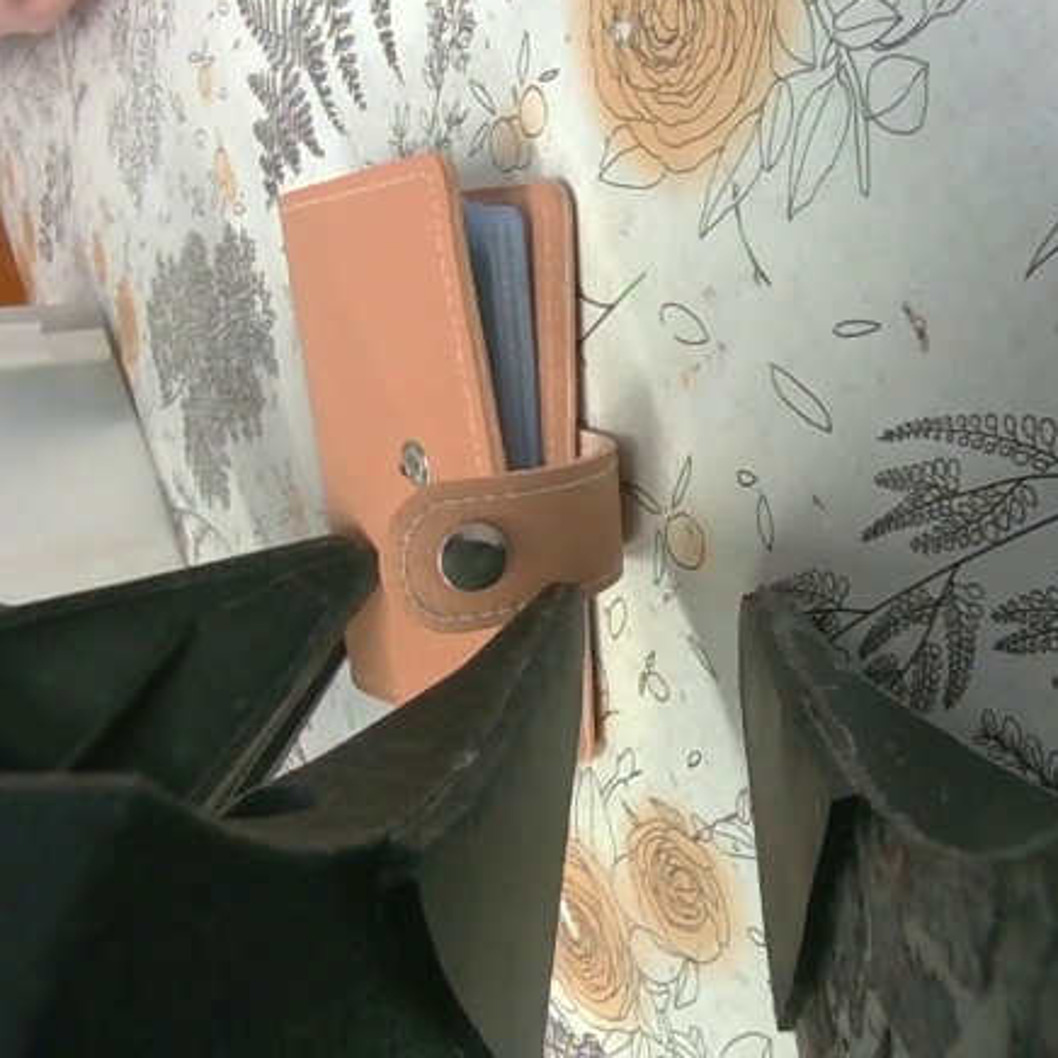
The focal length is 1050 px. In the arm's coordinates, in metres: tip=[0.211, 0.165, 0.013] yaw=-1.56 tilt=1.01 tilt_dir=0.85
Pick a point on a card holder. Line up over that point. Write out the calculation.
Card holder: pixel (481, 530)
Where the gripper would land: (733, 592)
Gap right in the image ≈ -0.023 m
Gap up in the image ≈ 0.010 m
Image right, in the arm's axes = (cos(yaw), sin(yaw)) = (cos(-1.56), sin(-1.56)) = (0.011, -1.000)
Image up, in the arm's axes = (-sin(yaw), cos(yaw)) = (1.000, 0.011)
Move = gap right × image right + gap up × image up = -0.023 × (0.011, -1.000) + 0.010 × (1.000, 0.011) = (0.010, 0.023) m
Target = tip + move = (0.211, 0.165) + (0.010, 0.023) = (0.221, 0.188) m
Distance to move = √(0.010² + 0.023²) = 0.025 m
Already lined up (within 0.02 m)? 0.025 ≥ 0.02, so no
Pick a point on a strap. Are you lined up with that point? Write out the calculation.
Strap: pixel (554, 505)
Where the gripper would land: (733, 592)
Gap right in the image ≈ -0.021 m
Gap up in the image ≈ 0.012 m
Image right, in the arm's axes = (cos(yaw), sin(yaw)) = (cos(-1.56), sin(-1.56)) = (0.011, -1.000)
Image up, in the arm's axes = (-sin(yaw), cos(yaw)) = (1.000, 0.011)
Move = gap right × image right + gap up × image up = -0.021 × (0.011, -1.000) + 0.012 × (1.000, 0.011) = (0.012, 0.021) m
Target = tip + move = (0.211, 0.165) + (0.012, 0.021) = (0.223, 0.186) m
Distance to move = √(0.012² + 0.021²) = 0.024 m
Lined up (within 0.02 m)? 0.024 ≥ 0.02, so no
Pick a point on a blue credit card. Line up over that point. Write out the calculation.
Blue credit card: pixel (496, 231)
Where the gripper would land: (733, 592)
Gap right in the image ≈ -0.048 m
Gap up in the image ≈ 0.052 m
Image right, in the arm's axes = (cos(yaw), sin(yaw)) = (cos(-1.56), sin(-1.56)) = (0.011, -1.000)
Image up, in the arm's axes = (-sin(yaw), cos(yaw)) = (1.000, 0.011)
Move = gap right × image right + gap up × image up = -0.048 × (0.011, -1.000) + 0.052 × (1.000, 0.011) = (0.051, 0.049) m
Target = tip + move = (0.211, 0.165) + (0.051, 0.049) = (0.262, 0.214) m
Distance to move = √(0.051² + 0.049²) = 0.071 m
Already lined up (within 0.02 m)? 0.071 ≥ 0.02, so no
